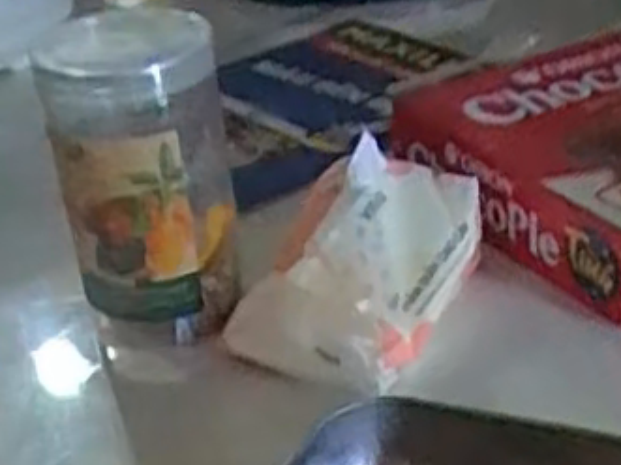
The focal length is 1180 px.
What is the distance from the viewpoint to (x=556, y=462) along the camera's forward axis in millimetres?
438

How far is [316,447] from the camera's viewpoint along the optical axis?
46.6 cm

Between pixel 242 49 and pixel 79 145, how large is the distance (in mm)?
418

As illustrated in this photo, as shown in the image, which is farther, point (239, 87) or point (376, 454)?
point (239, 87)

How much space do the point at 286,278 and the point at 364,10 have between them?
1.638 ft

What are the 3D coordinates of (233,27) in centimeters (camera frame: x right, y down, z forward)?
(-6.6, -17.7, 102.9)

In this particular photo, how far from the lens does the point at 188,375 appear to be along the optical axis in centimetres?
61.4

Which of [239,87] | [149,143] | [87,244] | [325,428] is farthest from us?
[239,87]

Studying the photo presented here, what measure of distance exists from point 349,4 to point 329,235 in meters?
0.478

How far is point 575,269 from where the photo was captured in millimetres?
589

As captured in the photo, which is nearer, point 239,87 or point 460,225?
point 460,225

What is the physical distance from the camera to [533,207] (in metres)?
0.607

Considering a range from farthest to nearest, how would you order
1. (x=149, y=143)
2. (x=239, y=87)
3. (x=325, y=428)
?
(x=239, y=87)
(x=149, y=143)
(x=325, y=428)

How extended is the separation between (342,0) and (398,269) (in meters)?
0.464

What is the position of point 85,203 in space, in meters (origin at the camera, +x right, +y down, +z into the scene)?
(-0.108, -0.014, 0.581)

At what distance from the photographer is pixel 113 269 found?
1.961 feet

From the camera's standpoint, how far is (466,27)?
3.633ft

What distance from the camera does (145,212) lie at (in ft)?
1.870

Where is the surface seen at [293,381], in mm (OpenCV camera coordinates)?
(-8, 73, 579)

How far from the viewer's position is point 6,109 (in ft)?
3.233

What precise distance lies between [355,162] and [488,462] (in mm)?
197

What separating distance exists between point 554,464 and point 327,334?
148 millimetres

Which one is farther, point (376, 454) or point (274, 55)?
point (274, 55)
